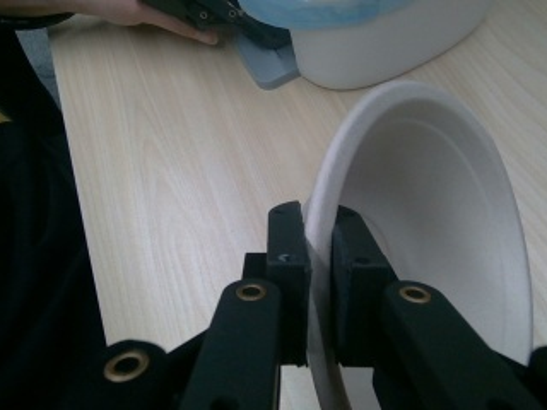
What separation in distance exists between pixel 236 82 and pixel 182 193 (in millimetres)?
110

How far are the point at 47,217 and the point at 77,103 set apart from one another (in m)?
0.111

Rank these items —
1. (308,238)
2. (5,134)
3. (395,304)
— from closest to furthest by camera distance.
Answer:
(395,304)
(308,238)
(5,134)

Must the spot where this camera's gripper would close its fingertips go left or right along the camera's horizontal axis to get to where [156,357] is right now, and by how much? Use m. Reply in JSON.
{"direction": "left", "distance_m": 0.027}

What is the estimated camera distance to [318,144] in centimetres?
28.7

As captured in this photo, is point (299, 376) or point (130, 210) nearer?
point (299, 376)

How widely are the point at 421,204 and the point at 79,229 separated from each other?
31.2cm

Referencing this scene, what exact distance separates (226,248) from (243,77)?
0.153 meters

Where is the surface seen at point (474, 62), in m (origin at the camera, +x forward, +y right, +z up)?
(0.292, 0.159, 0.113)

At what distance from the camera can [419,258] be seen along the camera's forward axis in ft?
0.594

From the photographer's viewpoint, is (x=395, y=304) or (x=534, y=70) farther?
(x=534, y=70)

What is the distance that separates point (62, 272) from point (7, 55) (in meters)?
0.302

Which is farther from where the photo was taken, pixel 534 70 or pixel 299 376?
pixel 534 70

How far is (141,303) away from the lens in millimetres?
262

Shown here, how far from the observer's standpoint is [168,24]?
0.306m

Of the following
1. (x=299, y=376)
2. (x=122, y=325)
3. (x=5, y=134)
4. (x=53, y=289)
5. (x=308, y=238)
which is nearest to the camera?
(x=308, y=238)

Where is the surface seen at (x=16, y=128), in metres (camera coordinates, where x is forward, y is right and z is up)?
(0.407, -0.284, 0.084)

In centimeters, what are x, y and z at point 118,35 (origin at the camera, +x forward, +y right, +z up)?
(37.0, -15.5, 17.1)

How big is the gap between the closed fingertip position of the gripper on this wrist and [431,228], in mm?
93

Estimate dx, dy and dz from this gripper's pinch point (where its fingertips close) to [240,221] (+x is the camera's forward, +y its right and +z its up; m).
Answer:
(0.161, -0.033, -0.005)

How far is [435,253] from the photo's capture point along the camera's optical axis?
17.8 cm

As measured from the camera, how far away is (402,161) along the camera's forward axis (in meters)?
0.168

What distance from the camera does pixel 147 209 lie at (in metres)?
0.289

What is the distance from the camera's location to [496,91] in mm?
280

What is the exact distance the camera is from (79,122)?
33.5 centimetres

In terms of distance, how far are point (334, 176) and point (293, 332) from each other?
39 mm

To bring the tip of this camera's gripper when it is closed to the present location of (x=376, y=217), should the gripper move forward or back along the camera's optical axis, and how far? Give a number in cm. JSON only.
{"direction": "forward", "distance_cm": 7.2}
